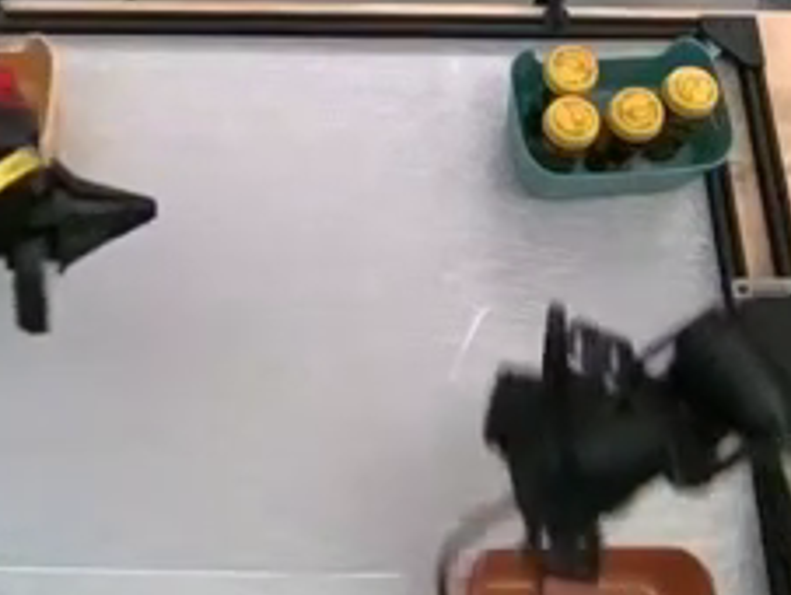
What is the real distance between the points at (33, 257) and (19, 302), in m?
0.03
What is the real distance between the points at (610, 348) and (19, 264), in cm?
42.1
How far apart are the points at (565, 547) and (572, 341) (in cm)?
14.6
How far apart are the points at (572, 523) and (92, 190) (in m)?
0.37
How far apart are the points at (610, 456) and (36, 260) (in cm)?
35.3
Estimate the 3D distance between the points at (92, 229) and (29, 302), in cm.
9.2
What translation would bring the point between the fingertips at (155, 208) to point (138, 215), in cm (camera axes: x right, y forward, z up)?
-1.1, -1.0, -0.5
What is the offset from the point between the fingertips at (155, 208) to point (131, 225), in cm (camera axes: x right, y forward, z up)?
-1.6, -0.7, -1.2
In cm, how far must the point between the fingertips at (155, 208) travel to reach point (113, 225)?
3.3
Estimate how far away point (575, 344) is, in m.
0.80
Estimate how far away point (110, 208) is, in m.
0.76
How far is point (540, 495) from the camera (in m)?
0.66
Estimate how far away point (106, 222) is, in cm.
75.9
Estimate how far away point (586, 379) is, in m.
0.80
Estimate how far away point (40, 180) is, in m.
0.77
